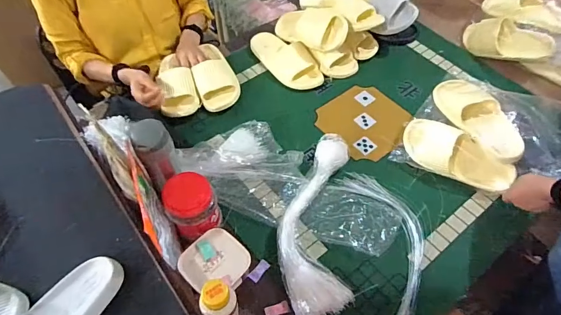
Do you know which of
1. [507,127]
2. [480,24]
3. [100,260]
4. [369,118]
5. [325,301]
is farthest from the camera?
[480,24]

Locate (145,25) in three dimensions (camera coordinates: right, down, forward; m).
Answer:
(-0.372, -0.364, 1.072)

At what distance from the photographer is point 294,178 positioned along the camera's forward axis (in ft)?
2.706

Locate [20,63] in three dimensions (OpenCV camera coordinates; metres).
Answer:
(-1.267, -0.457, 1.918)

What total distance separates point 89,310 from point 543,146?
0.919 m

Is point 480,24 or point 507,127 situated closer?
point 507,127

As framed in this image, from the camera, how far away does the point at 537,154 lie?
792 millimetres

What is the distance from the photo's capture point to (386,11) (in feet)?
3.416

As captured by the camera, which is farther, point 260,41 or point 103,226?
point 260,41

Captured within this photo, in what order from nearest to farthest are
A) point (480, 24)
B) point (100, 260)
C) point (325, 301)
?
point (100, 260)
point (325, 301)
point (480, 24)

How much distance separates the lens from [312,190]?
2.545 ft

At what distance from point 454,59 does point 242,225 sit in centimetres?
79.9

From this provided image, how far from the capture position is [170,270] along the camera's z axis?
64.0 centimetres

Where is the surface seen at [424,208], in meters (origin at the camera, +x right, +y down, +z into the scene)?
(0.315, 0.113, 0.796)

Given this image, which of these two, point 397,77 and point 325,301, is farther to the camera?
point 397,77

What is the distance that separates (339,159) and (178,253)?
0.388 metres

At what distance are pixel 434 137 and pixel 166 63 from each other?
739 millimetres

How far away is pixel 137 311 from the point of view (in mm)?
596

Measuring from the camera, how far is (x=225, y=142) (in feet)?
2.892

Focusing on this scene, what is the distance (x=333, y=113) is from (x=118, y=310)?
65.7 centimetres

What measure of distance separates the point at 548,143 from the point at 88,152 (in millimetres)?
976

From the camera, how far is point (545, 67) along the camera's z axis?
105.8 cm

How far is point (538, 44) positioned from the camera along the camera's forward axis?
97.9cm
